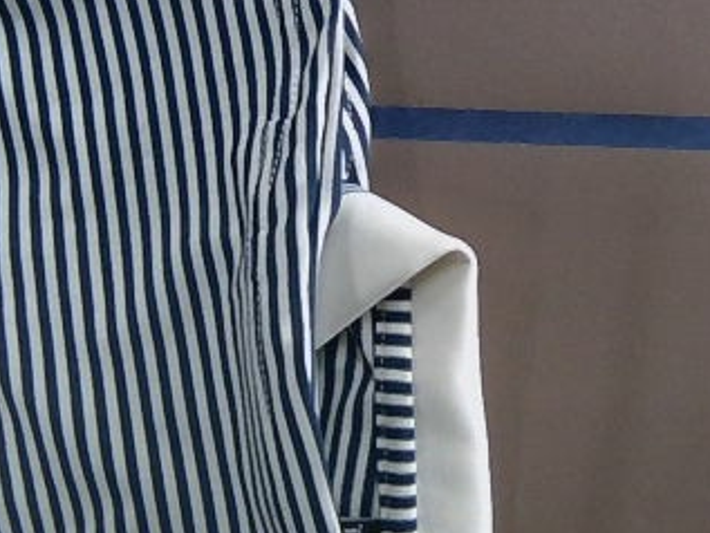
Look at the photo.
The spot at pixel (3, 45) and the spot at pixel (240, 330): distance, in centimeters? roughly 10.9 centimeters
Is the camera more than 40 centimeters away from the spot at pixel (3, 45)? nope
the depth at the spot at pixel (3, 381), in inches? roughly 12.2 inches
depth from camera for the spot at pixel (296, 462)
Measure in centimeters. roughly 28.9 centimeters
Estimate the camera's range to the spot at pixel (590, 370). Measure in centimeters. roughly 29.8 centimeters
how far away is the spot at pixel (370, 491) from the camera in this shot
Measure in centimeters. roughly 29.9 centimeters
